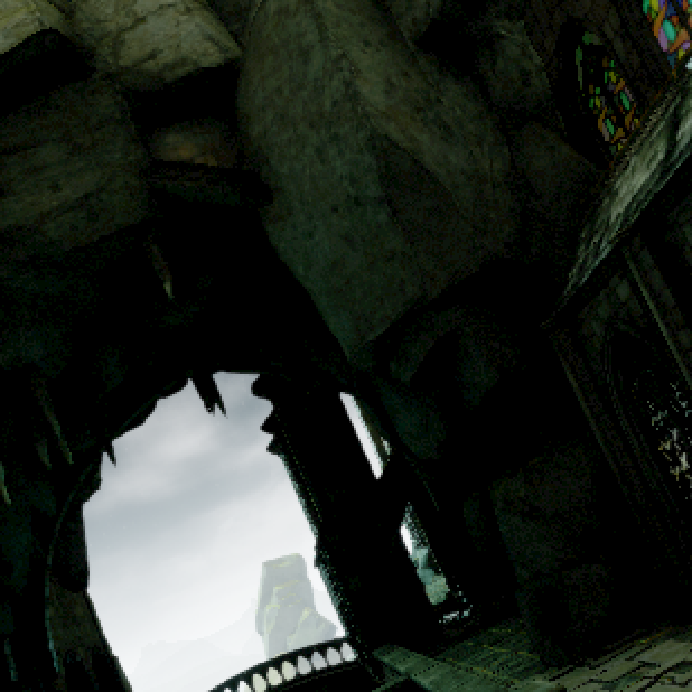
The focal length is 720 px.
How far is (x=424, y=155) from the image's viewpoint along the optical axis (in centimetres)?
1264

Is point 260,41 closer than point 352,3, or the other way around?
point 352,3

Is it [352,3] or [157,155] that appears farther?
[157,155]

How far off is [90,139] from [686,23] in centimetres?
1094

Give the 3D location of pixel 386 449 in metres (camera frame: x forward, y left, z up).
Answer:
(40.79, -2.54, -6.06)

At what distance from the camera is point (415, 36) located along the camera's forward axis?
1367 centimetres

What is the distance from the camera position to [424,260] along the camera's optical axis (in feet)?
42.0

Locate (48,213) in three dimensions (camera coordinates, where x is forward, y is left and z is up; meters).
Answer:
(14.01, 4.93, 2.12)

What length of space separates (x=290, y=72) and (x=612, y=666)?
1149 cm

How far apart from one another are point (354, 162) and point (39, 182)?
5.53 meters

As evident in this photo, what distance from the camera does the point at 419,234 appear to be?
12821 mm

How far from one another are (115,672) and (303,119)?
930 inches

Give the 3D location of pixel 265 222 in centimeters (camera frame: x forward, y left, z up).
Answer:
(1484, 138, 225)

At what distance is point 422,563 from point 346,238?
94.2 ft

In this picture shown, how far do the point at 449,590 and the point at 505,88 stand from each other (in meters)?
26.9

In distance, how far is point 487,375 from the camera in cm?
1272

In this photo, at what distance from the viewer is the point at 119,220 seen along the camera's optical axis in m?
14.4

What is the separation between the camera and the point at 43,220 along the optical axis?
14.0m

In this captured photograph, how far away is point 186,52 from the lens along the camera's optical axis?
1464 centimetres

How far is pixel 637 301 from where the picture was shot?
10.1 m
